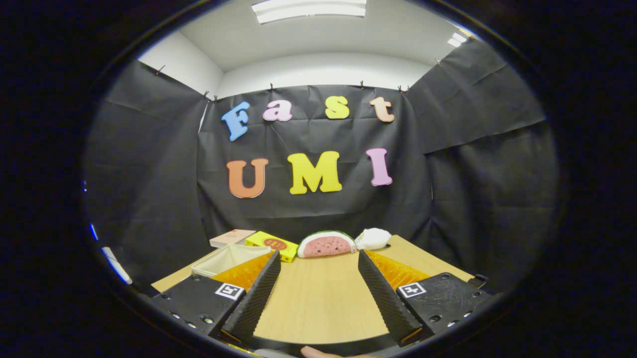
[request] Next: pixel <364, 239> or pixel <409, 225>, which is closer to the camera? Format: JSON
[reply] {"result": "pixel <364, 239>"}
[request] Depth estimate for pixel <237, 181>, please. (Unit: cm) Format: JSON
[reply] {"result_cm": 107.1}
[request] How far off is pixel <239, 179> from whoever took this picture? (Unit: cm) Format: JSON
[reply] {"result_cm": 107.5}
[request] distance camera pixel <245, 104>
(Unit: cm) Format: JSON
[reply] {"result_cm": 114.9}
[request] What's the camera's distance to pixel <288, 231>? (Unit: cm) Format: JSON
[reply] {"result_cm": 105.2}
